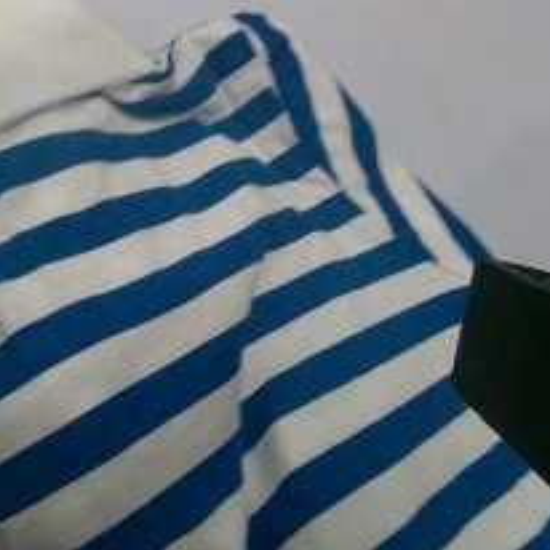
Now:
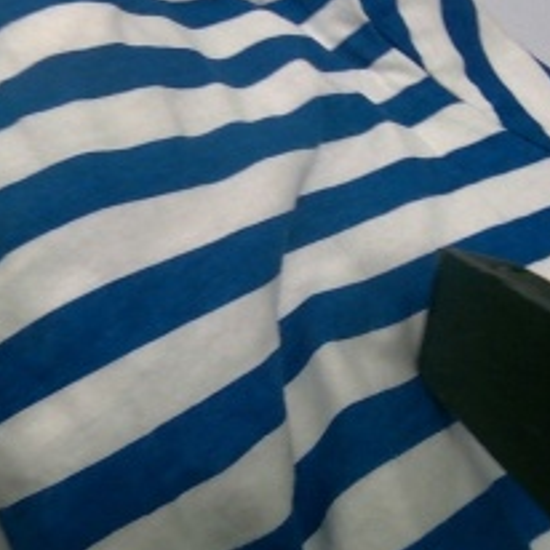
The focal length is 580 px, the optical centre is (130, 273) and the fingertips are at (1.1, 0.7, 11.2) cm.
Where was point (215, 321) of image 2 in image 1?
[187, 417]
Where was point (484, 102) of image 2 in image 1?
[381, 214]
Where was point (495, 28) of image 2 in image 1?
[388, 151]
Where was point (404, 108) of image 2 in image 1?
[325, 216]
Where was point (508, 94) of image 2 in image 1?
[397, 208]
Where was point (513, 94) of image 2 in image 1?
[400, 208]
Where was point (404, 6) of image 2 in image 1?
[324, 133]
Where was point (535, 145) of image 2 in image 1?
[416, 251]
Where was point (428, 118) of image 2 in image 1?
[342, 226]
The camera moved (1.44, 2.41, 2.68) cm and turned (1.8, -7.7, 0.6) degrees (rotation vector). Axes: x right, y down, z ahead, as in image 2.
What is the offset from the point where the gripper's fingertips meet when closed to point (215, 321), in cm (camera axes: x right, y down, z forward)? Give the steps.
Match in image 1: (187, 417)
Lens distortion: small
Corrected for the turn = (187, 417) rotated by (-1.8, 7.7, -0.6) degrees = (270, 439)
Parallax in y = 439 - 321 = 118 px
Pixels from centre = 439 - 273 = 166 px
Depth = (focal length * move down - pixels from centre * move ahead) / parallax = (580 * 2.41 - 166 * 2.68) / 118 = (1397.8 - 444.88) / 118 = 952.92 / 118 = 8.1 cm
Right of the camera = (x - centre x) * depth / focal length = (215 - 130) * 8.1 / 580 = 1.2 cm
Down from the camera = (y - centre y) * depth / focal length = (321 - 273) * 8.1 / 580 = 0.7 cm
Offset = (right, down, depth) - fingertips = (1.2, 0.7, 8.1) - (1.1, 0.7, 11.2) = (0.1, 0.0, -3.1) cm
Would the fingertips close on that exact spot? maybe
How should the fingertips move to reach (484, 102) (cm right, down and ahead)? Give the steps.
Match in image 1: (381, 214)
Lens distortion: small
Corrected for the turn = (381, 214) rotated by (-1.8, 7.7, -0.6) degrees = (478, 226)
Parallax in y = 226 - 102 = 124 px
Pixels from centre = 226 - 273 = -47 px
Depth = (focal length * move down - pixels from centre * move ahead) / parallax = (580 * 2.41 - (-47) * 2.68) / 124 = (1397.8 - (-125.96)) / 124 = 1523.76 / 124 = 12.3 cm
Right of the camera = (x - centre x) * depth / focal length = (484 - 130) * 12.3 / 580 = 7.5 cm
Down from the camera = (y - centre y) * depth / focal length = (102 - 273) * 12.3 / 580 = -3.6 cm
Offset = (right, down, depth) - fingertips = (7.5, -3.6, 12.3) - (1.1, 0.7, 11.2) = (6.4, -4.3, 1.1) cm
Would the fingertips close on that exact spot? no
